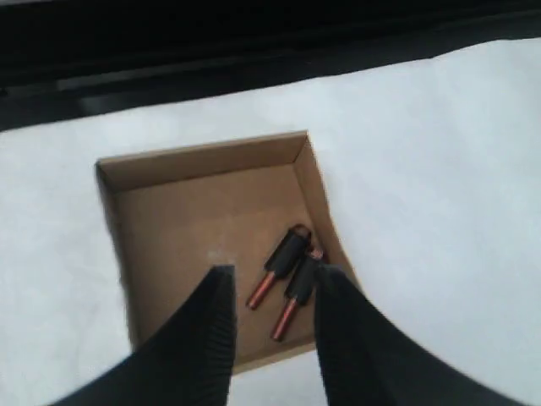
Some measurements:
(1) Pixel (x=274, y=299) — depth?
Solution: 30.1 centimeters
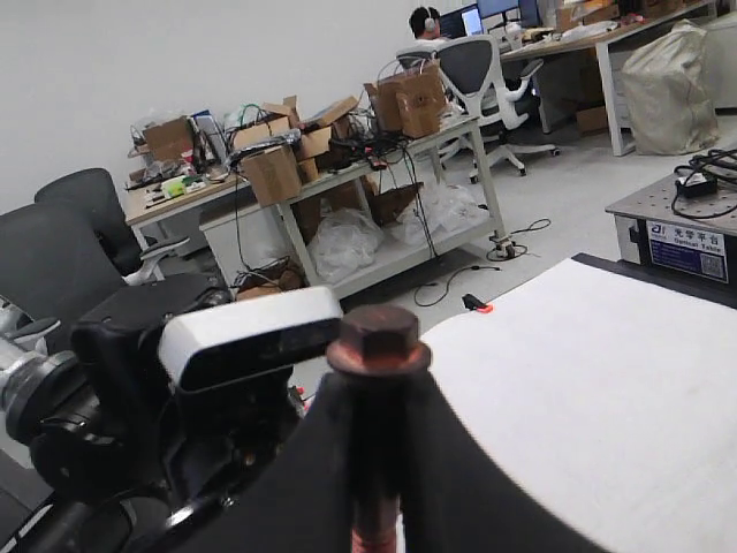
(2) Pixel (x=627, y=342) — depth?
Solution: 64.1 centimeters
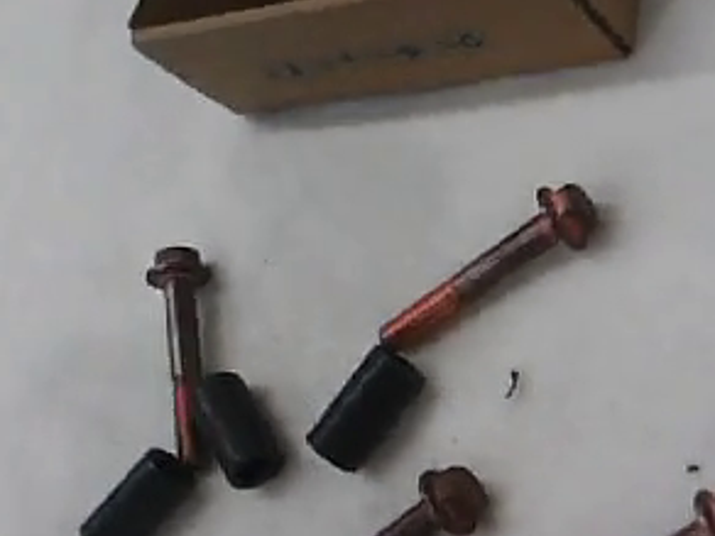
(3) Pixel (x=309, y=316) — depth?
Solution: 37.2 centimeters
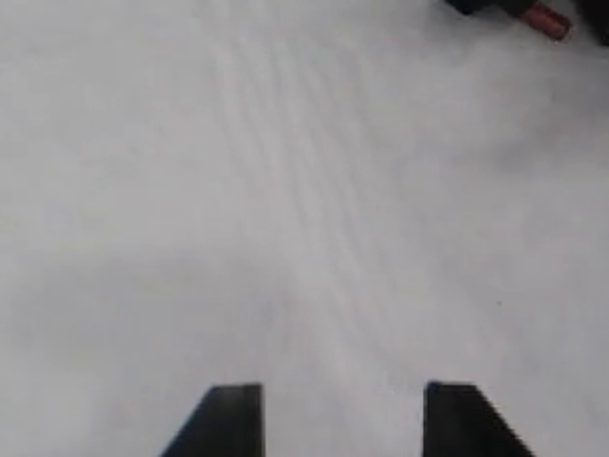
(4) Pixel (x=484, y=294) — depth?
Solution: 31.7 centimeters
